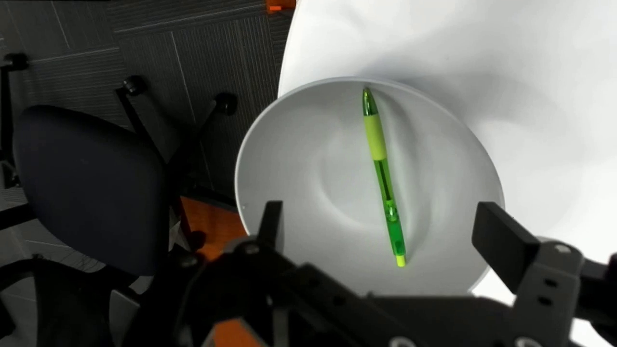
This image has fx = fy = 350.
**Question:** Locate a bowl with one point. Answer "can't see it" if you can't see it.
**Answer:** (298, 159)

**Question:** Estimate how far from the lens pixel (188, 245) is. Don't use digits.
**Answer:** one hundred twenty-seven centimetres

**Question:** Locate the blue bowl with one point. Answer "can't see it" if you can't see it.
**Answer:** can't see it

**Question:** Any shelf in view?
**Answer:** no

